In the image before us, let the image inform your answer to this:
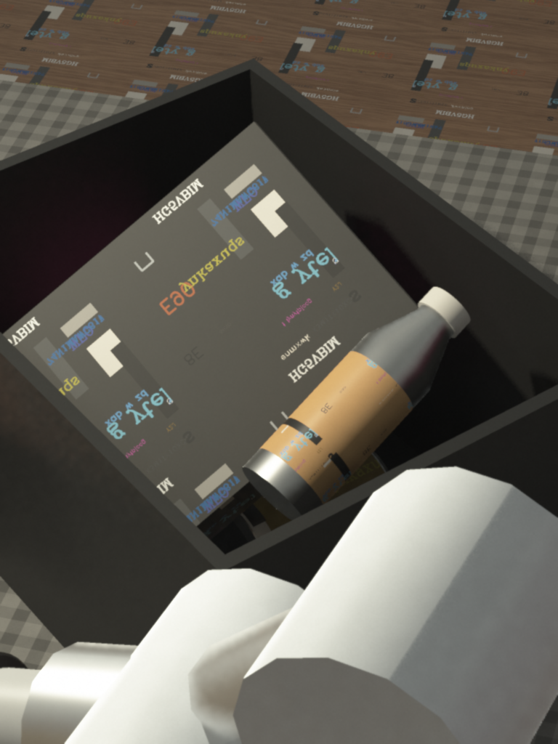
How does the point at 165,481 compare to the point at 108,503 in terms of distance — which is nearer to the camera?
the point at 108,503

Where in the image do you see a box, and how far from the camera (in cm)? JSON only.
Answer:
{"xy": [211, 324], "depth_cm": 143.8}

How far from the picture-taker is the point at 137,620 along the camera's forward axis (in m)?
1.36

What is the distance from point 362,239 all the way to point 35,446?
298 millimetres

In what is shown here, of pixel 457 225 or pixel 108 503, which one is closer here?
pixel 108 503

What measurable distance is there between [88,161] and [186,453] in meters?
0.24

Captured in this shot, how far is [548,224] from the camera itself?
72.00 inches

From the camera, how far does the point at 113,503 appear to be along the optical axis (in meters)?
1.32

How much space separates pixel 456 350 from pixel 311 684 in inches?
29.52

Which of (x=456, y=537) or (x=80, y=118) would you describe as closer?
(x=456, y=537)

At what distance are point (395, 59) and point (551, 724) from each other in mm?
1921

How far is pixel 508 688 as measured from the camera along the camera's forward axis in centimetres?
79.7

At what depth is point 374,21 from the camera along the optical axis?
3.33 meters

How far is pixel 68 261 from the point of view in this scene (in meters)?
1.60

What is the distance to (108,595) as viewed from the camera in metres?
1.39

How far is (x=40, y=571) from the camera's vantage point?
147.6cm

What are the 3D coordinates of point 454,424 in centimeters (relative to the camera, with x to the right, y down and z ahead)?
(11.7, 3.5, 156.6)

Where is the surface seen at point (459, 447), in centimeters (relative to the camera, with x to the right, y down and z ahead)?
(10.0, 4.2, 130.3)
